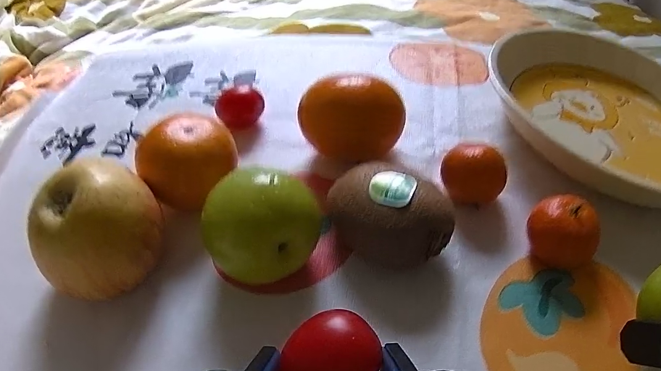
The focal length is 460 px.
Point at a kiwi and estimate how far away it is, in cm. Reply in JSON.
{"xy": [406, 235], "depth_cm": 20.0}
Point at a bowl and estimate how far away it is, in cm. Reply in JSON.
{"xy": [642, 146], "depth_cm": 26.6}
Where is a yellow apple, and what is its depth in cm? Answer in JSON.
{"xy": [94, 219], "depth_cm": 18.5}
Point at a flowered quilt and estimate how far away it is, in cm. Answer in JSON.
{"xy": [18, 32], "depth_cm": 81.2}
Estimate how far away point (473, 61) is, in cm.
34.2
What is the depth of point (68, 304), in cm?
21.8
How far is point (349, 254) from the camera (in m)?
0.230
